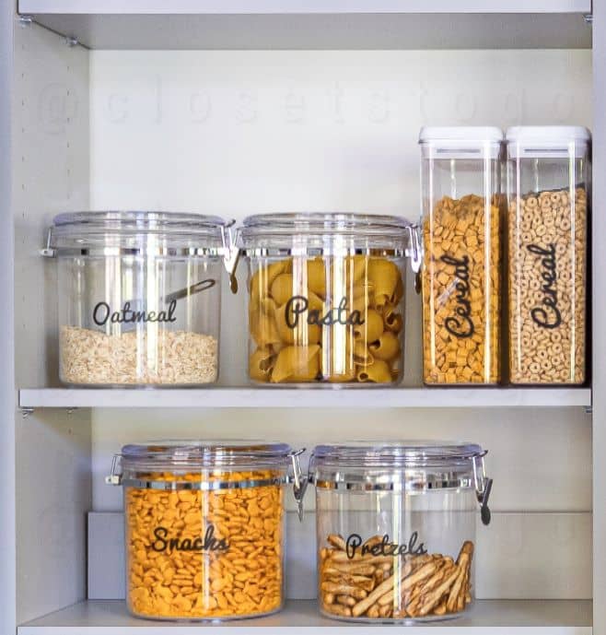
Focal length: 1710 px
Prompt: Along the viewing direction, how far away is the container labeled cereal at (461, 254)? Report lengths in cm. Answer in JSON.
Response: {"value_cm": 205.0}

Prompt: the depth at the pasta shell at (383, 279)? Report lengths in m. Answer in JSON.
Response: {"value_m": 2.088}

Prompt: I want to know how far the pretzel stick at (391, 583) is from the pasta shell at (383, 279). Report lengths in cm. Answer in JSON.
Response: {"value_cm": 36.7}

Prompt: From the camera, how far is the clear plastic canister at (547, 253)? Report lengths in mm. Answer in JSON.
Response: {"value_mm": 2030}

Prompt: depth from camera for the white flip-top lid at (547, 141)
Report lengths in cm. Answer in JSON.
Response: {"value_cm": 205.0}

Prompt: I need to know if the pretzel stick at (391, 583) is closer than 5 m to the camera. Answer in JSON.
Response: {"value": true}

